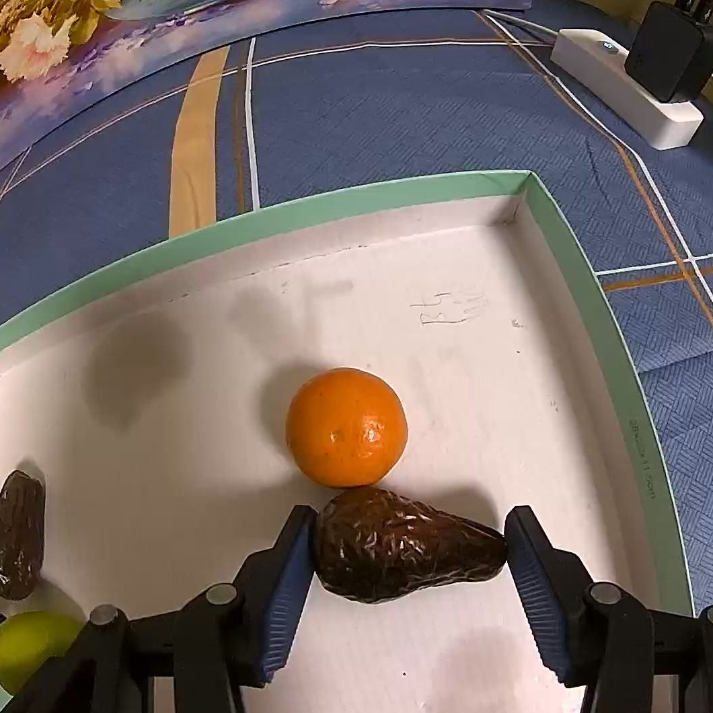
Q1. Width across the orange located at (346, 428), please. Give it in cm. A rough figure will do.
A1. About 4 cm across.

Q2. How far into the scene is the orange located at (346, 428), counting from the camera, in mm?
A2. It's about 109 mm away.

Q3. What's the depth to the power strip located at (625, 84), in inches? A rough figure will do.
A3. The power strip located at (625, 84) sits about 7 in away.

